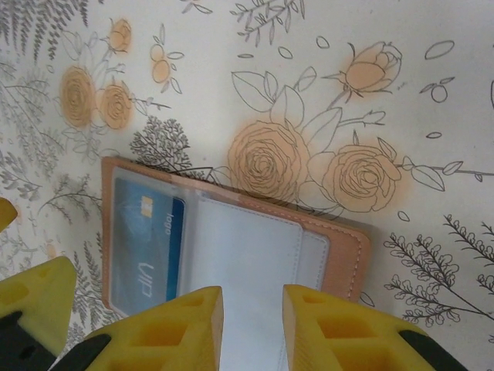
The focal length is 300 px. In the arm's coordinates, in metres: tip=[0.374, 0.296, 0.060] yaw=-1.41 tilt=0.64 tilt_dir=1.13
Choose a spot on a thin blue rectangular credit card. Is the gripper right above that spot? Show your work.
Thin blue rectangular credit card: at (148, 216)
Spot straight below the gripper: (304, 258)
Offset right in the picture ~ -0.087 m
Offset up in the picture ~ 0.012 m
Picture right, in the arm's axes = (cos(yaw), sin(yaw)) = (cos(-1.41), sin(-1.41)) = (0.160, -0.987)
Picture up, in the arm's axes = (-sin(yaw), cos(yaw)) = (0.987, 0.160)
Move = offset right * picture right + offset up * picture up = -0.087 * (0.160, -0.987) + 0.012 * (0.987, 0.160) = (-0.002, 0.088) m
Target = tip + move = (0.374, 0.296) + (-0.002, 0.088) = (0.372, 0.384) m
Distance to move = sqrt((-0.002)**2 + 0.088**2) = 0.088 m
Lined up (within 0.02 m)? 0.088 >= 0.02, so no
